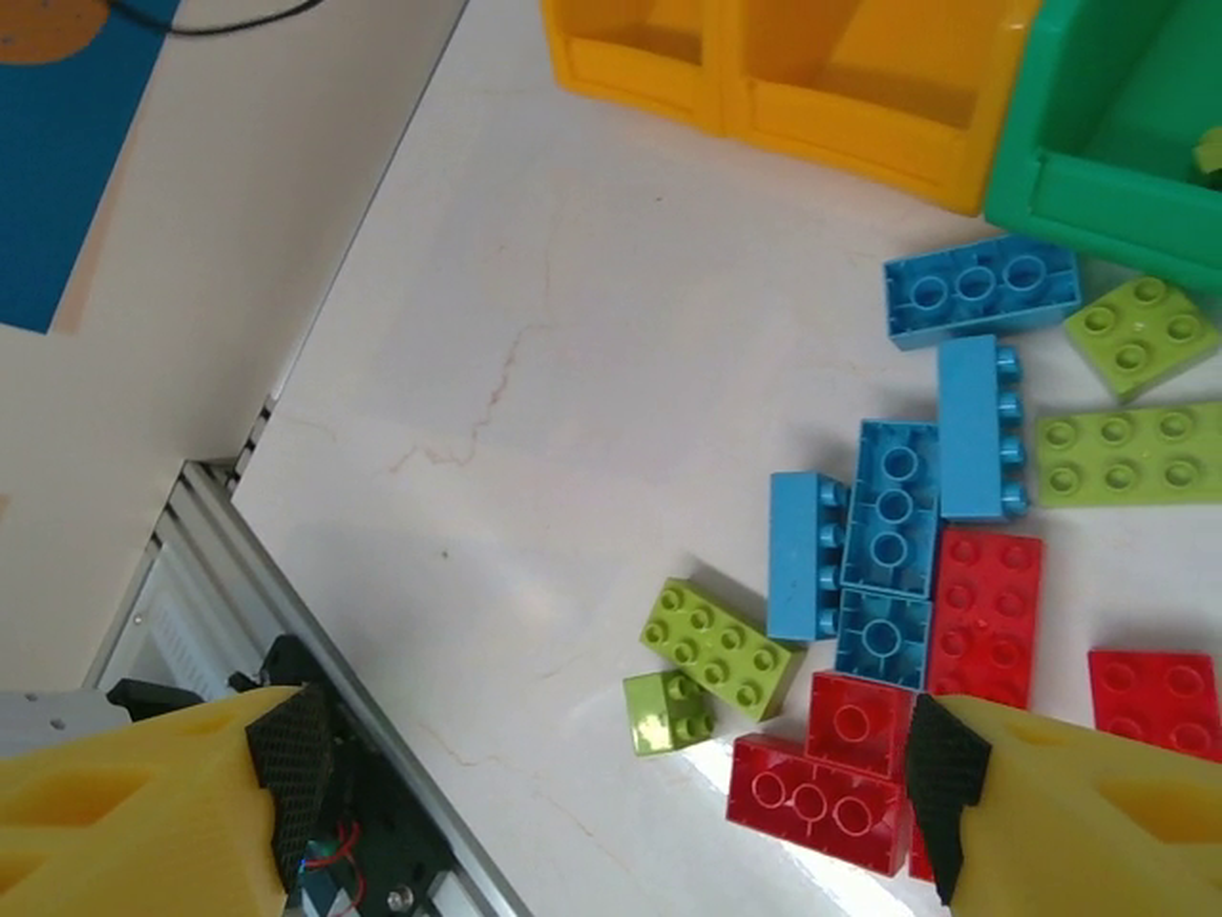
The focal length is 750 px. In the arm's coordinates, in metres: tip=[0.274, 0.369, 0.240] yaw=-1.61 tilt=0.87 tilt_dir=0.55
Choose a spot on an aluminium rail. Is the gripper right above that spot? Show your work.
Aluminium rail: pixel (333, 667)
Spot straight below the gripper: (941, 664)
Offset right in the picture ≈ -0.360 m
Offset up in the picture ≈ -0.013 m
Picture right, in the arm's axes = (cos(yaw), sin(yaw)) = (cos(-1.61), sin(-1.61)) = (-0.039, -0.999)
Picture up, in the arm's axes = (-sin(yaw), cos(yaw)) = (0.999, -0.039)
Move = offset right × picture right + offset up × picture up = -0.360 × (-0.039, -0.999) + (-0.013) × (0.999, -0.039) = (0.001, 0.360) m
Goal = tip + move = (0.274, 0.369) + (0.001, 0.360) = (0.275, 0.729) m
Length of the move = √(0.001² + 0.360²) = 0.360 m
Lined up (within 0.02 m)? 0.360 ≥ 0.02, so no
